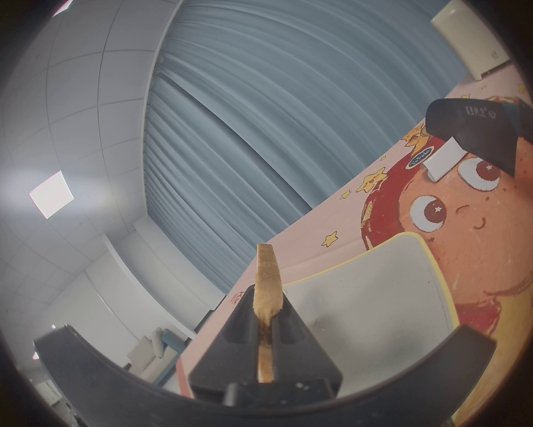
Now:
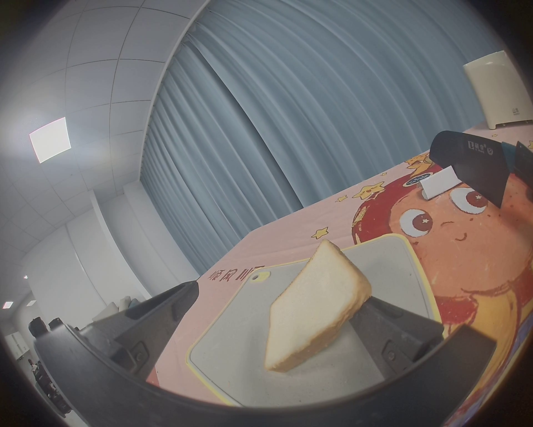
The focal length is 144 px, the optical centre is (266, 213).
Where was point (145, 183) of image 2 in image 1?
[154, 216]
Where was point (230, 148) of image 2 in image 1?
[225, 165]
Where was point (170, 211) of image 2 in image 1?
[183, 238]
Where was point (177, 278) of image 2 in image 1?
[203, 301]
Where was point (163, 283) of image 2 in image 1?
[191, 308]
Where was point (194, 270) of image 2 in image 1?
[219, 290]
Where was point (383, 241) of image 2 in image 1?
[395, 243]
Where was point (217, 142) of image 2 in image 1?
[212, 163]
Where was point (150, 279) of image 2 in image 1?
[178, 306]
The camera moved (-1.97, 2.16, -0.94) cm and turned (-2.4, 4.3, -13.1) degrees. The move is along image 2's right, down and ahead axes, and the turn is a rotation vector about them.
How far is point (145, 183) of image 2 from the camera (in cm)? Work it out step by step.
Match in image 1: (154, 216)
Lens distortion: too large to triangulate
Depth: about 259.4 cm
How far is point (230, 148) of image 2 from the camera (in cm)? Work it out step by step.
Match in image 1: (225, 165)
Lens distortion: small
With the camera's turn undone = (225, 165) rotated by (2.4, -4.3, 13.1) degrees = (226, 147)
Disparity in x = 226 - 230 = -4 px, too small to triangulate
Depth: about 112.3 cm
